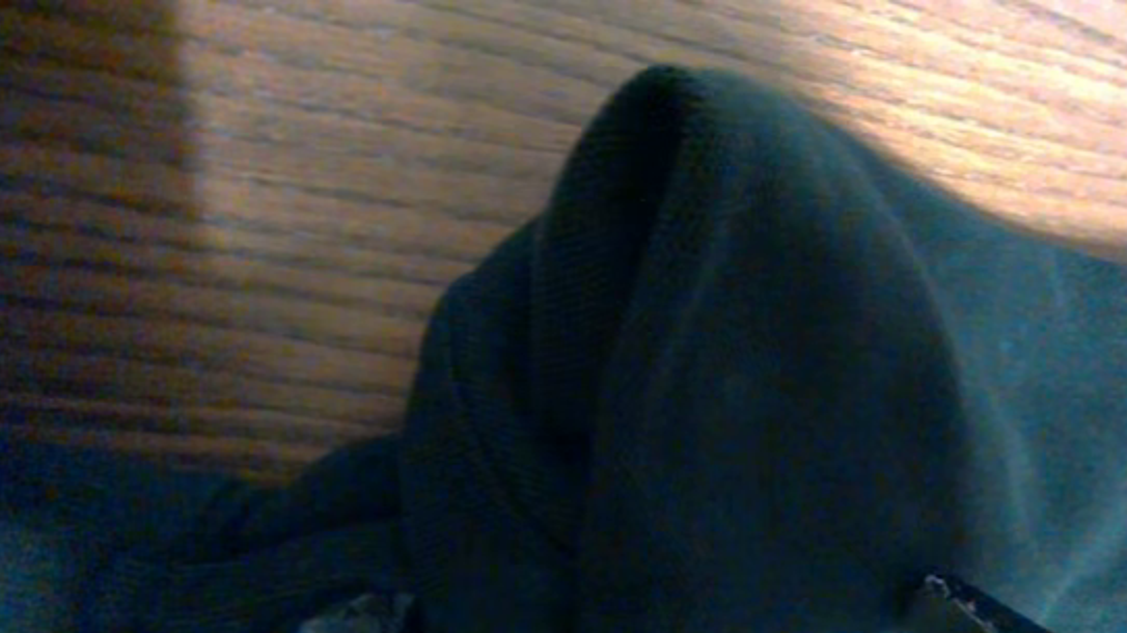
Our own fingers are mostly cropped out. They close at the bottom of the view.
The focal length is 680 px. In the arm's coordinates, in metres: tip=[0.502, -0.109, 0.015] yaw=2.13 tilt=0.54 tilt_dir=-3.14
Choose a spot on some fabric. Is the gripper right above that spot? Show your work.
Fabric: pixel (787, 393)
Going straight down, the gripper lands at: (646, 612)
Offset right in the image ≈ 0.020 m
Offset up in the image ≈ 0.031 m
Image right, in the arm's axes = (cos(yaw), sin(yaw)) = (cos(2.13), sin(2.13)) = (-0.531, 0.848)
Image up, in the arm's axes = (-sin(yaw), cos(yaw)) = (-0.848, -0.531)
Move = offset right × image right + offset up × image up = 0.020 × (-0.531, 0.848) + 0.031 × (-0.848, -0.531) = (-0.037, 0.000) m
Goal = tip + move = (0.502, -0.109) + (-0.037, 0.000) = (0.465, -0.109) m
Distance to move = √((-0.037)² + 0.000²) = 0.037 m
Lined up (within 0.02 m)? 0.037 ≥ 0.02, so no
